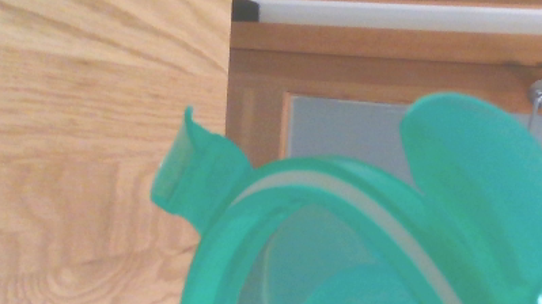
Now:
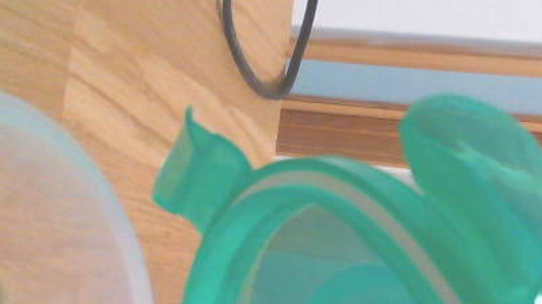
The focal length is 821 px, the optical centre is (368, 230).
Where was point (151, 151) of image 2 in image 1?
[31, 34]
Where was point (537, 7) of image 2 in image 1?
out of view
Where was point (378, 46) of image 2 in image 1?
out of view
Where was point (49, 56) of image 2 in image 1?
out of view
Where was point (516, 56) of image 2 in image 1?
out of view
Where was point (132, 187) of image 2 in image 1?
[11, 76]
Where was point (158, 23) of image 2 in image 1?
out of view
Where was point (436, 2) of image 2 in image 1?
out of view
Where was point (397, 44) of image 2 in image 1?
out of view
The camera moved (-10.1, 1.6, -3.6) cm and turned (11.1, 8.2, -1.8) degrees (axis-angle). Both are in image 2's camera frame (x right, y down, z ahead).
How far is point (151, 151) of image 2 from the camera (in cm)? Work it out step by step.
In image 1: (31, 34)
Lens distortion: small
Corrected for the turn = (31, 34) rotated by (-11.1, -8.2, 1.8) degrees = (-99, 176)
Parallax in x = -99 − 151 = -250 px
Pixels from centre = -99 − 368 = -467 px
Depth = (focal length × move right − pixels from centre × move ahead) / parallax = (821 × (-10.1) − (-467) × (-3.6)) / (-250) = (-8292.1 − 1681.2) / (-250) = -9973.3 / (-250) = 39.9 cm
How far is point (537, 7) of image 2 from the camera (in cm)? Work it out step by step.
In image 1: out of view, so can't triangulate
Depth ≈ 104.9 cm
